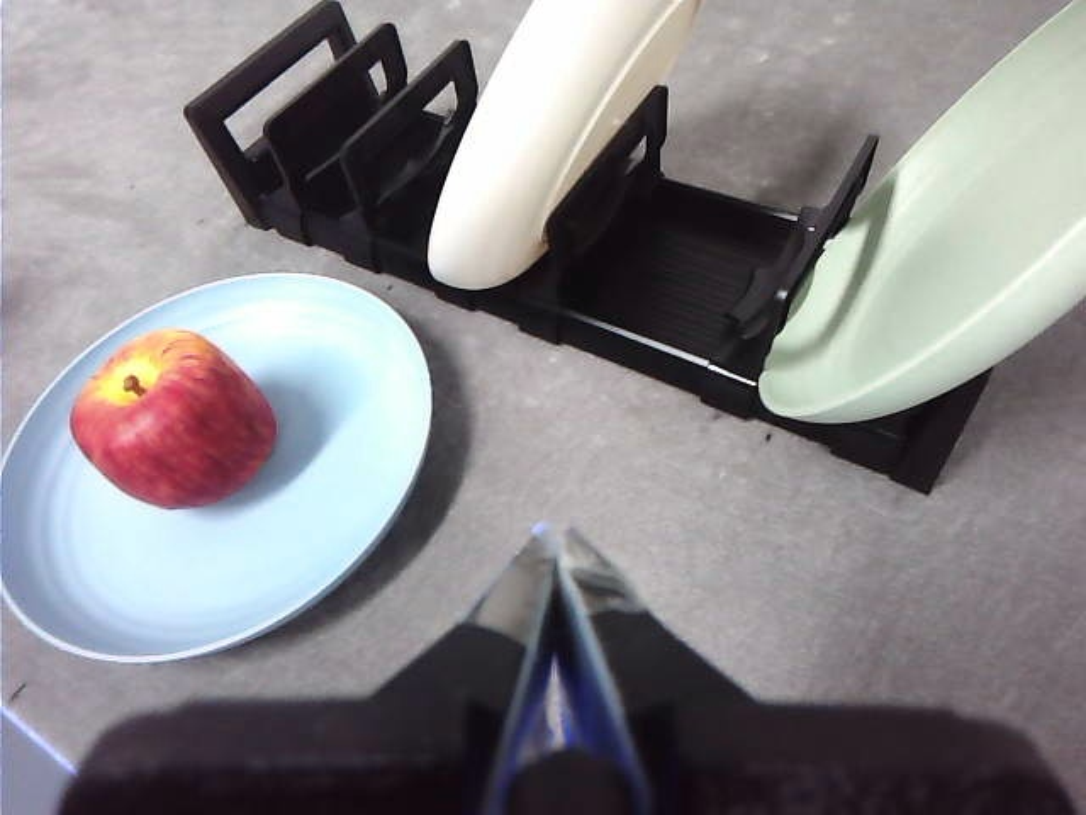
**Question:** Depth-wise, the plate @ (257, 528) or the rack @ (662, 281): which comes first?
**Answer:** the plate

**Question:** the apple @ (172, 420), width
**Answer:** 2.9 inches

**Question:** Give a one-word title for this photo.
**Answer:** Tableware

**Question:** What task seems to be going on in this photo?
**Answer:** Sorting dishes and fruit

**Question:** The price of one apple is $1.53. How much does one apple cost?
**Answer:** One apple costs $1.53.

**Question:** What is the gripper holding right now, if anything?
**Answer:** Nothing, it's empty

